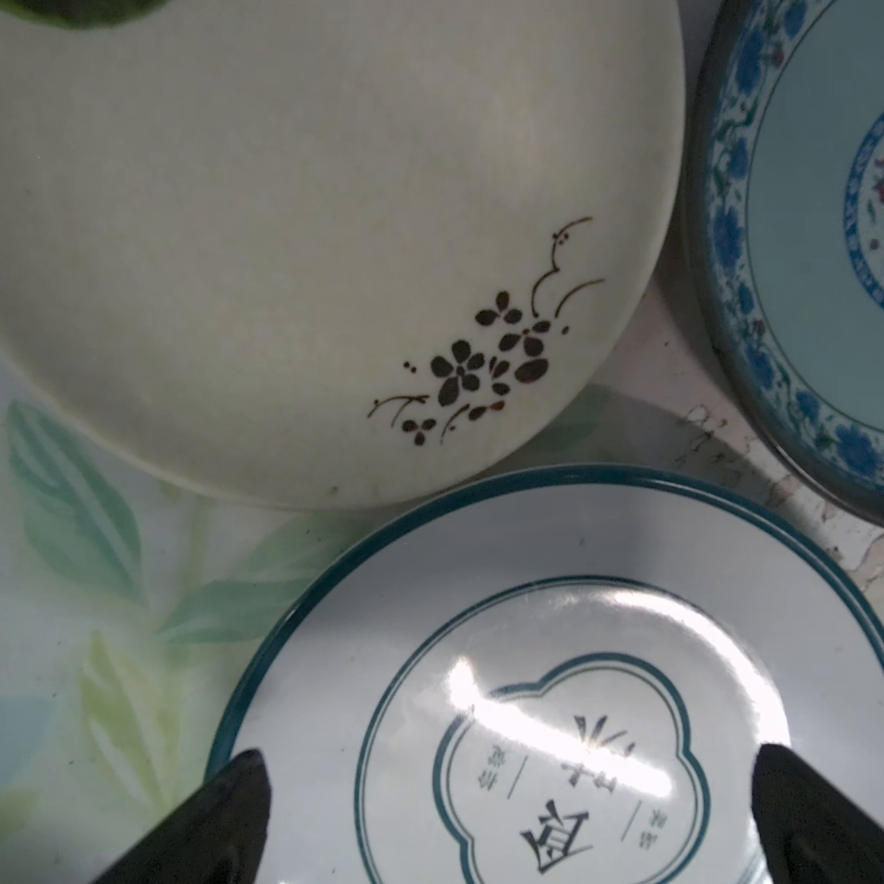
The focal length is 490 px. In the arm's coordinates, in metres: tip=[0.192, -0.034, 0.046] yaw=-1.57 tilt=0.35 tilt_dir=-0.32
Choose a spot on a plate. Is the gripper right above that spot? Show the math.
Plate: pixel (510, 704)
Spot straight below the gripper: (496, 657)
Gap right in the image ≈ 0.003 m
Gap up in the image ≈ -0.013 m
Image right, in the arm's axes = (cos(yaw), sin(yaw)) = (cos(-1.57), sin(-1.57)) = (0.001, -1.000)
Image up, in the arm's axes = (-sin(yaw), cos(yaw)) = (1.000, 0.001)
Move = gap right · image right + gap up · image up = 0.003 · (0.001, -1.000) + (-0.013) · (1.000, 0.001) = (-0.013, -0.003) m
Goal = tip + move = (0.192, -0.034) + (-0.013, -0.003) = (0.179, -0.037) m
Distance to move = √((-0.013)² + (-0.003)²) = 0.013 m
Lined up (within 0.02 m)? 0.013 < 0.02, so yes
